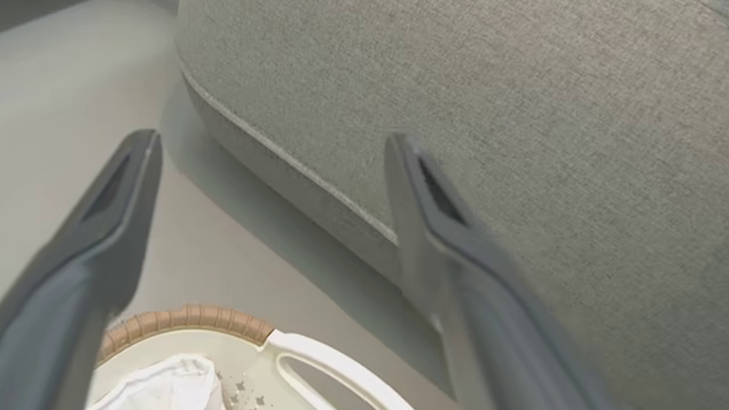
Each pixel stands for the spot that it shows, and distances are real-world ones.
Input: If I drew a straight line from the spot at pixel (x=245, y=318) to the spot at pixel (x=243, y=239), how long would it be?
Output: 8.5 inches
Input: How far is the spot at pixel (x=226, y=315) from me, looking through this camera?
Output: 10.9 inches
Input: Please tell me whether the spot at pixel (x=713, y=255) or the spot at pixel (x=353, y=135) is farther from the camera.
Output: the spot at pixel (x=353, y=135)
Input: What depth does the camera see the spot at pixel (x=243, y=239) at?
Output: 19.3 inches
Input: Camera-to-spot at pixel (x=266, y=280) range?
Output: 18.8 inches
